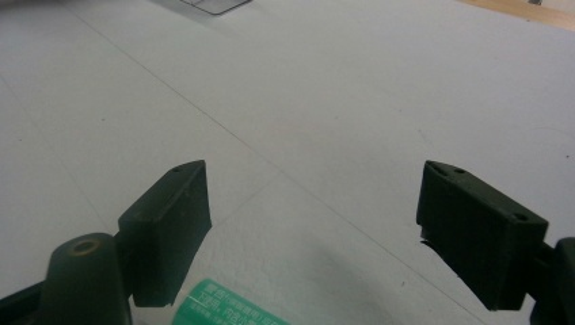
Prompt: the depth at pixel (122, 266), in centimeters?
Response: Depth: 6.2cm.

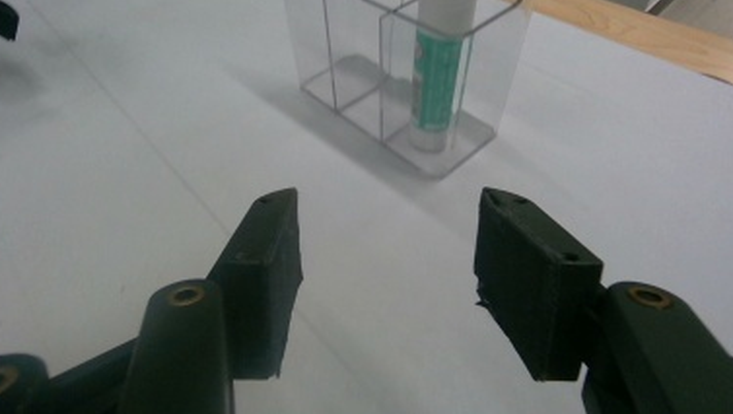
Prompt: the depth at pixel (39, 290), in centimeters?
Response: Depth: 19.7cm.

